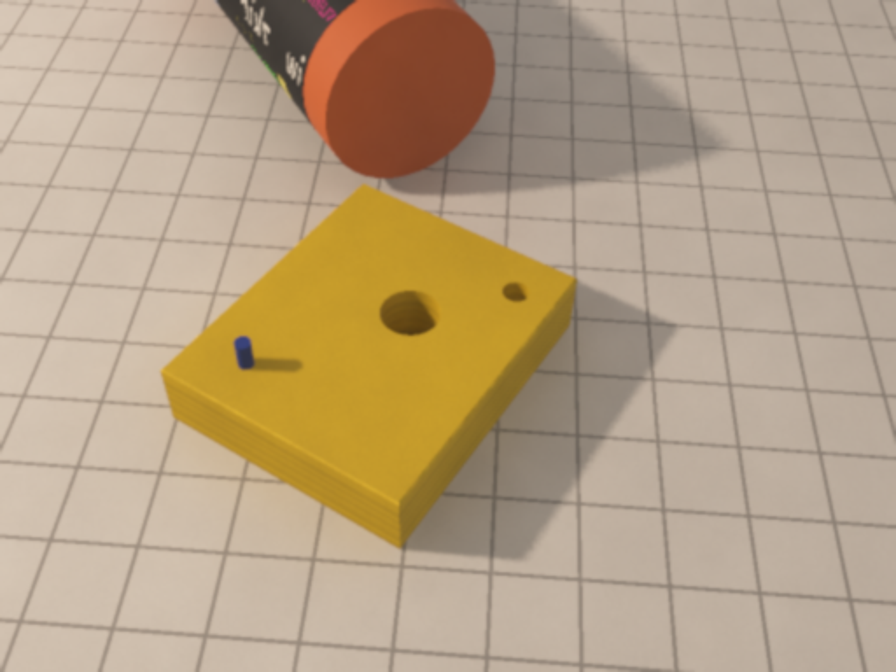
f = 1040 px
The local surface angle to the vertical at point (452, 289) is 90 deg.
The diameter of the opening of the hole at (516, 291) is 0.7 centimetres.
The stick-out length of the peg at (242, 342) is 0.8 centimetres.
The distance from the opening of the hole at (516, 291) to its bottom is 0.5 centimetres.
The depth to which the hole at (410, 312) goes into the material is 1.6 centimetres.
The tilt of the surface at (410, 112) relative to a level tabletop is 90 deg.
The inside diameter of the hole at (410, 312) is 1.6 centimetres.
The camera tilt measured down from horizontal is 48 deg.
